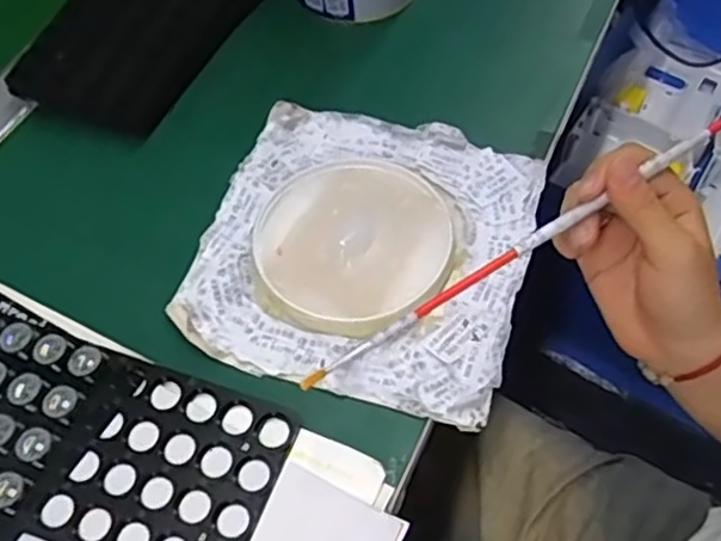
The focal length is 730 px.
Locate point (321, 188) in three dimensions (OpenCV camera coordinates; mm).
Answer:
(-24, -53, 479)

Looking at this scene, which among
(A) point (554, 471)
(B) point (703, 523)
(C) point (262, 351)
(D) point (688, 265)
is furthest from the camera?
(A) point (554, 471)

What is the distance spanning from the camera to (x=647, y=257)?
0.348 m

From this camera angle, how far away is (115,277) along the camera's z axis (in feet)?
1.521

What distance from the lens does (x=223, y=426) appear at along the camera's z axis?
1.315 ft

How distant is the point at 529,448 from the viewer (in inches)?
22.65

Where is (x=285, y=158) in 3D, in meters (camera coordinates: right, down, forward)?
(-0.049, -0.076, 0.506)

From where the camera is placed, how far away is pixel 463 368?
1.360ft

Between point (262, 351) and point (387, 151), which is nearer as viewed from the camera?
point (262, 351)

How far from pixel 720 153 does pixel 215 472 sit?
0.648 m

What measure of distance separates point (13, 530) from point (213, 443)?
102 millimetres

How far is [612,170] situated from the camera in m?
0.340

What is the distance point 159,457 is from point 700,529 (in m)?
0.371

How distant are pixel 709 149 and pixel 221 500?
64.9cm

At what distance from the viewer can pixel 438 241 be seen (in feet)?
1.481

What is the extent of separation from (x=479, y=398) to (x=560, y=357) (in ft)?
1.731

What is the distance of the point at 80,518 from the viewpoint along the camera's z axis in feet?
1.257

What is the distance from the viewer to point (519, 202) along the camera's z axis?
47.0 centimetres

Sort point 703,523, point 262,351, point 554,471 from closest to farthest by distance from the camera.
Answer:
point 262,351, point 703,523, point 554,471

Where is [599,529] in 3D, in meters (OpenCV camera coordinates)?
(0.173, 0.188, 0.515)

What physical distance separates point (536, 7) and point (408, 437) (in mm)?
381

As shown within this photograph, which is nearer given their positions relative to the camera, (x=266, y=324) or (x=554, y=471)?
(x=266, y=324)

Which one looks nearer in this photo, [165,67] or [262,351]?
[262,351]
